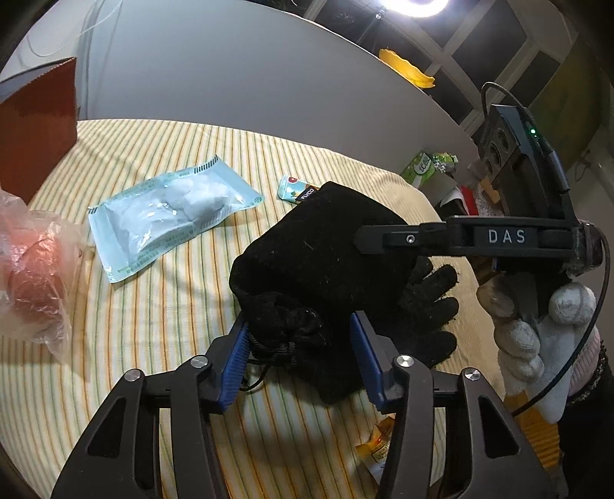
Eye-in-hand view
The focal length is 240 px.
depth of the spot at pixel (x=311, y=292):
12.6 centimeters
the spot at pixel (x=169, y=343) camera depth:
11.3 centimeters
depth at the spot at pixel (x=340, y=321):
12.7 centimeters
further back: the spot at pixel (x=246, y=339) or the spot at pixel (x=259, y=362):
the spot at pixel (x=259, y=362)
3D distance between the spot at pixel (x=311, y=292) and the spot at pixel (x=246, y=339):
4.3 centimeters
